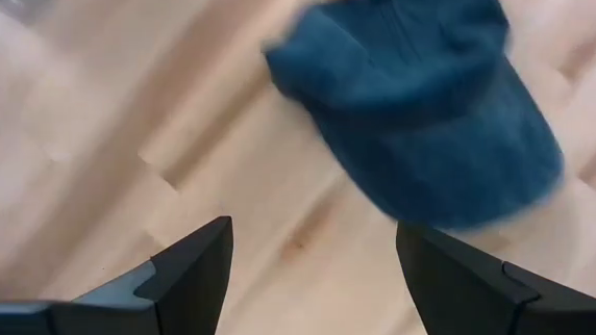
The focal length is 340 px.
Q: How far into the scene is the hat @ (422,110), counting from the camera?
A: Roughly 21.9 centimetres.
